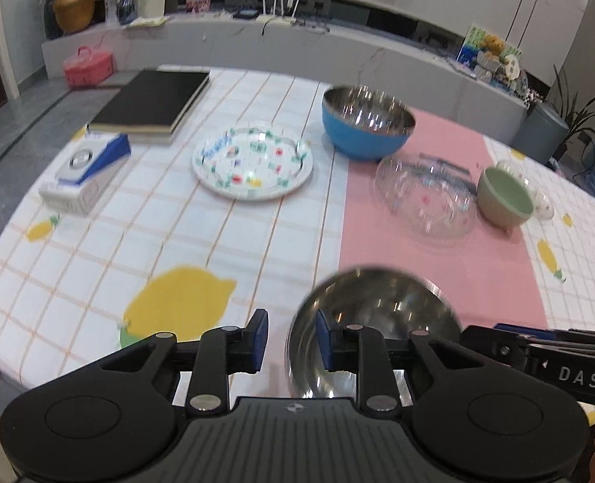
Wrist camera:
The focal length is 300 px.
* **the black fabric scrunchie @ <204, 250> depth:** not in the image
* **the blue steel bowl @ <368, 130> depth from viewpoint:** 329 millimetres
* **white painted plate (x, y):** <252, 162>
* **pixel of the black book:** <152, 104>
